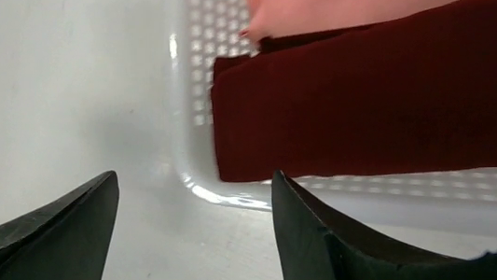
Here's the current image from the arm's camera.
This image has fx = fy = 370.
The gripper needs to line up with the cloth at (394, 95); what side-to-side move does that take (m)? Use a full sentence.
The arm's lateral step to align the jaws with the cloth at (394, 95) is 0.096 m to the right.
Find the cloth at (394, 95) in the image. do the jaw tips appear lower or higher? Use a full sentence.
In the image, the jaw tips appear lower than the cloth at (394, 95).
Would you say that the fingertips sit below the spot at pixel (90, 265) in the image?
No.
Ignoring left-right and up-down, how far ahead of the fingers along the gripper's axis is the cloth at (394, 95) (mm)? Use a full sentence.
The gripper's remaining advance to be level with the cloth at (394, 95) is 47 mm.
